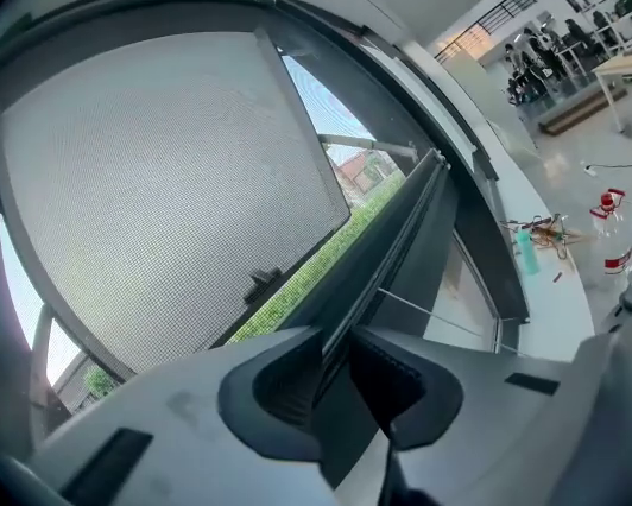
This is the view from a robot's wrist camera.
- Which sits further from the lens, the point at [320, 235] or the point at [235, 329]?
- The point at [320, 235], it's more distant.
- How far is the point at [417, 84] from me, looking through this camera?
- Roughly 1100 millimetres from the viewpoint.
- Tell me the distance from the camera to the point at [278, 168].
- About 477 millimetres from the camera.
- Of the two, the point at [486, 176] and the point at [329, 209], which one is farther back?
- The point at [486, 176] is further away.
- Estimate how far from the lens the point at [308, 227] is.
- Its depth is about 550 millimetres.
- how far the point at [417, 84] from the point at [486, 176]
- It comes to 1124 millimetres.
